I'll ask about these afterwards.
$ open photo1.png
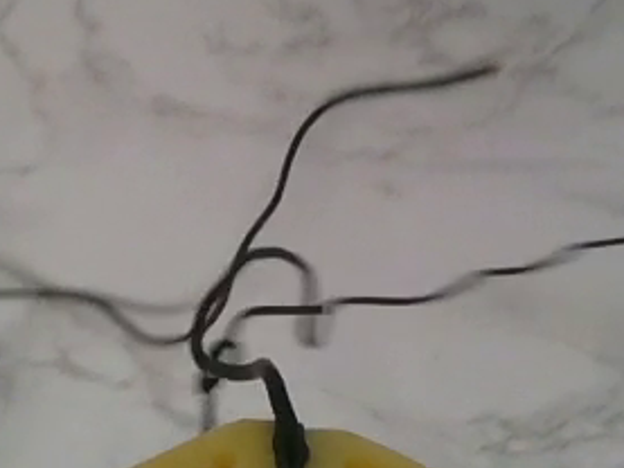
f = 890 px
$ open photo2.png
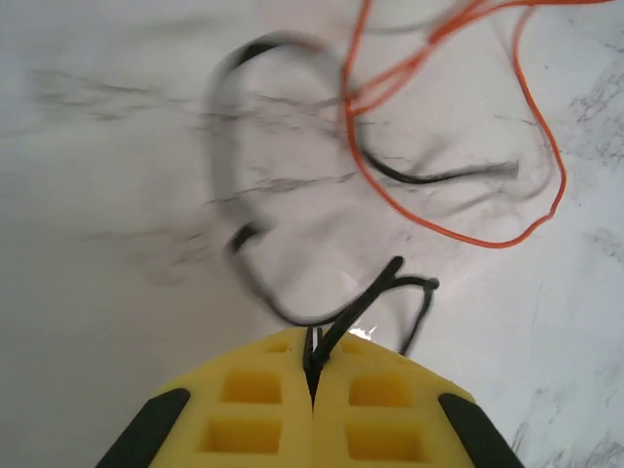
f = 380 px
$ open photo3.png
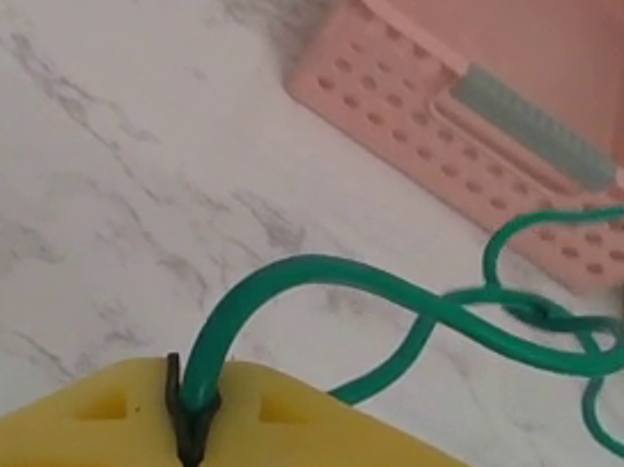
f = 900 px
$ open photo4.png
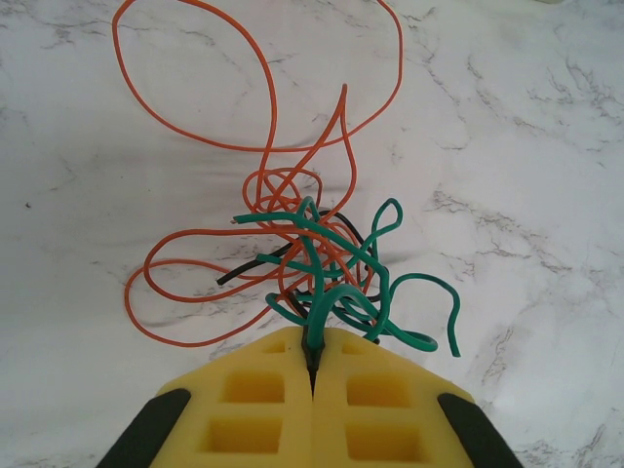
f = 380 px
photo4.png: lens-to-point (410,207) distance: 0.233 m
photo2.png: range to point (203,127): 0.101 m
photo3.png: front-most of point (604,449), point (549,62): point (604,449)
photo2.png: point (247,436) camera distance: 0.062 m
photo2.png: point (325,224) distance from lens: 0.117 m
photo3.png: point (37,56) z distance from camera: 0.382 m
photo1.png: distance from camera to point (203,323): 0.305 m
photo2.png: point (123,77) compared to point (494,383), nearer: point (123,77)
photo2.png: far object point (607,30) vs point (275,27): point (607,30)
